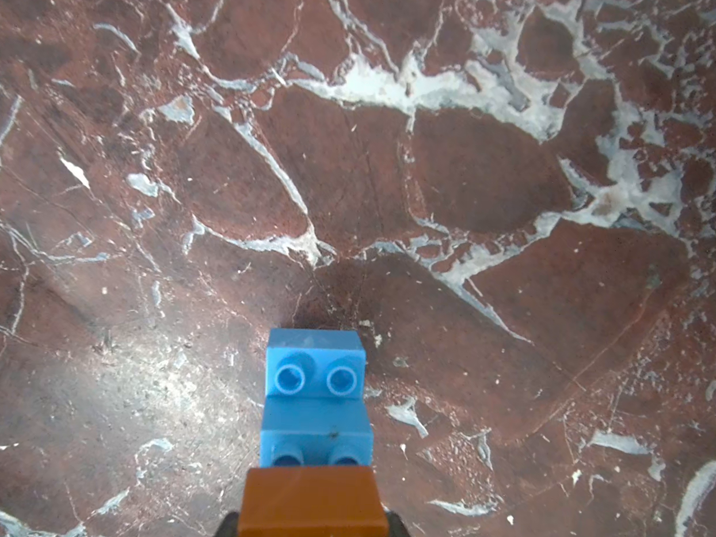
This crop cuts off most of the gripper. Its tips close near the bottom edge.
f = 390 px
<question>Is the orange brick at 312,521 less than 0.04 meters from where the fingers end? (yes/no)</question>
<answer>yes</answer>
